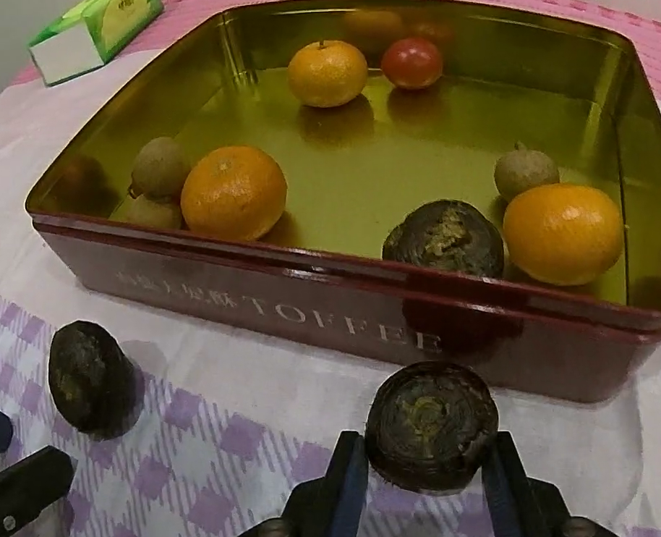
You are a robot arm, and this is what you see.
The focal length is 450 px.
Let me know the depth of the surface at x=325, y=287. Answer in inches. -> 4.4
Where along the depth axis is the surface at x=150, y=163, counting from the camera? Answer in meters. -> 0.166
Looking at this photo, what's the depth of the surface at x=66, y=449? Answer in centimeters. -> 14.2
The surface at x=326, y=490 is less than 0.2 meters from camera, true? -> yes
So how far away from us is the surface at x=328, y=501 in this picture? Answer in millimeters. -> 82
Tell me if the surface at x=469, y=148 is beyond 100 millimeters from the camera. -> yes
